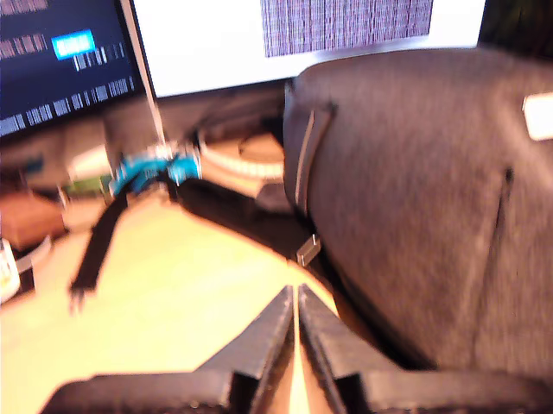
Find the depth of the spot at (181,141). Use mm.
around 634 mm

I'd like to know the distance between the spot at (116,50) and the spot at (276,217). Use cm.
around 28.1 cm

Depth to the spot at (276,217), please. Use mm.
around 491 mm

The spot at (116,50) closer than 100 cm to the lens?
yep

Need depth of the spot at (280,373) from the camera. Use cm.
around 9.9 cm

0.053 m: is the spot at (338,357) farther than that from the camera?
yep

